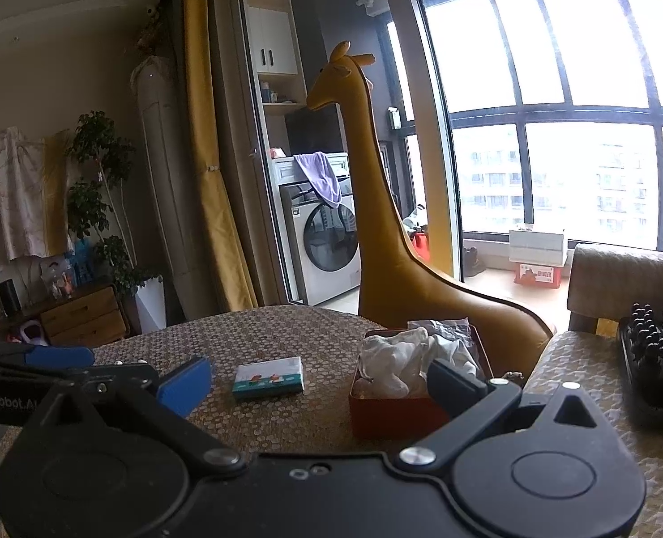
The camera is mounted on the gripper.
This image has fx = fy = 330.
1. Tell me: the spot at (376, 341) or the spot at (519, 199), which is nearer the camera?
The spot at (376, 341) is the nearer one.
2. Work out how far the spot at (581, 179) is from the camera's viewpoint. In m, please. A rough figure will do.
Maybe 1.8 metres.
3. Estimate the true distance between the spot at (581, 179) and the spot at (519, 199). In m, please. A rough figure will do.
The distance is about 0.5 metres.
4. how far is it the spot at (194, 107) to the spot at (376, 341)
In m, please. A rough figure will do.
Roughly 1.7 metres in a straight line.
